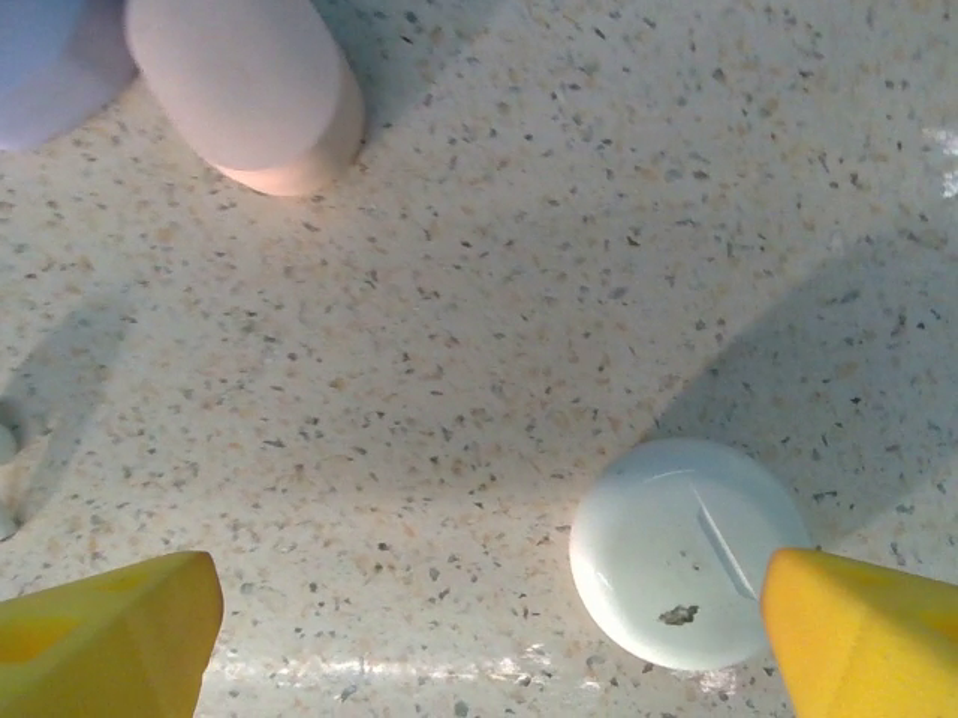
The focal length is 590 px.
(1) Left of the end effector or right of it, where's the pink case seen at column 249, row 90?
(A) right (B) left
Solution: (B)
(2) Give the distance from the end effector fingertips to the round white case seen at column 687, row 552.
(A) 4.7 centimetres (B) 9.7 centimetres
Solution: (A)
(3) The pink case seen at column 249, row 90 — how far ahead of the fingertips along the approach axis?
(A) 7.1 centimetres (B) 12.9 centimetres
Solution: (A)
